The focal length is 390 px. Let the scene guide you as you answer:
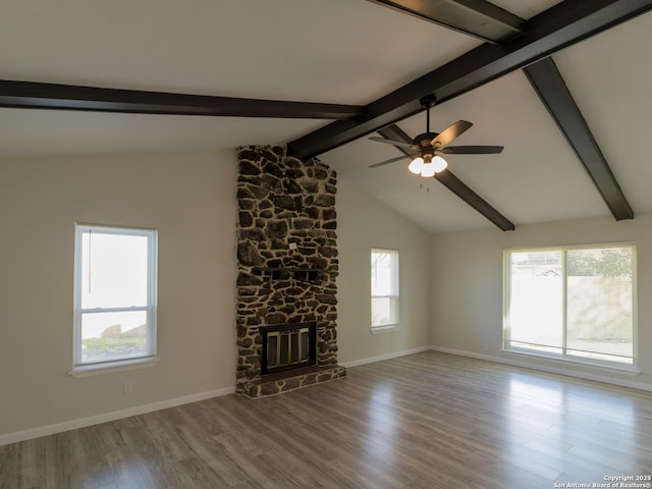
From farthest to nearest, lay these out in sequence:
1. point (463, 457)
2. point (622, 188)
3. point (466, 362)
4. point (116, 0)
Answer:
point (466, 362)
point (622, 188)
point (463, 457)
point (116, 0)

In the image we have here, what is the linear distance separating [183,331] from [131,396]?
2.94 ft

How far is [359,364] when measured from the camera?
6789 millimetres

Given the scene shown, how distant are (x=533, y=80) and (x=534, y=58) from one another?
47 centimetres

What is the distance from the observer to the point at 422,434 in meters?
3.92

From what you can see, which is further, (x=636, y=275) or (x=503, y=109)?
(x=636, y=275)

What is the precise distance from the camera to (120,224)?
441cm

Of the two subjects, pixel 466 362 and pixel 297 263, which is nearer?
pixel 297 263

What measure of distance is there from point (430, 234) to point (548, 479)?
5.69 m

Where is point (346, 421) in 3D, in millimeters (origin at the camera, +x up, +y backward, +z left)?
(-1949, -4254, -230)

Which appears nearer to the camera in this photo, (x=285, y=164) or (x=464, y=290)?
(x=285, y=164)

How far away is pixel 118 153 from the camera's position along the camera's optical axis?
4.39 meters

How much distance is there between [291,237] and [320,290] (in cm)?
100

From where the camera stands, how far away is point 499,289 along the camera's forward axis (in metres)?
7.12

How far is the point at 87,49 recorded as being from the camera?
2.22m

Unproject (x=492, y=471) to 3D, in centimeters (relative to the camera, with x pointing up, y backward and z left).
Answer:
(-188, -320, -138)

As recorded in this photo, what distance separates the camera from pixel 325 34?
2.60m

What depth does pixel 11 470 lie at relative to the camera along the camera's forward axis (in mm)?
3221

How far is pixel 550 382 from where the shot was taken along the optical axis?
575cm

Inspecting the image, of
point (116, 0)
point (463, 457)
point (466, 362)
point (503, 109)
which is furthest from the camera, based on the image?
point (466, 362)

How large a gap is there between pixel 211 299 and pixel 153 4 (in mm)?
3762

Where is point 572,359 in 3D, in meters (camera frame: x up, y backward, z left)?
(-1.83, -6.15, -3.92)

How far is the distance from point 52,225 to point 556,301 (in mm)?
7193
